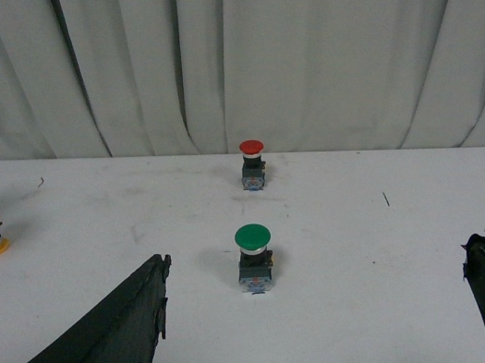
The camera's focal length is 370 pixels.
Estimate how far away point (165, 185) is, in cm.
61.9
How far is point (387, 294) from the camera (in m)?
0.412
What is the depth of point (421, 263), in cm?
45.0
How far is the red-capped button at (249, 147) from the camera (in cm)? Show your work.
Physical size: about 3.6 cm
Opposite edges: (239, 147), (262, 147)
Size in pixels = 262 - 239 = 23 px
Depth = focal length * physical size / size in pixels = 370 * 3.6 / 23 = 57.9 cm
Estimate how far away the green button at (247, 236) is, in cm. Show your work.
Physical size: about 3.7 cm
Opposite edges: (235, 236), (270, 236)
Size in pixels = 270 - 235 = 35 px
Depth = focal length * physical size / size in pixels = 370 * 3.7 / 35 = 39.1 cm
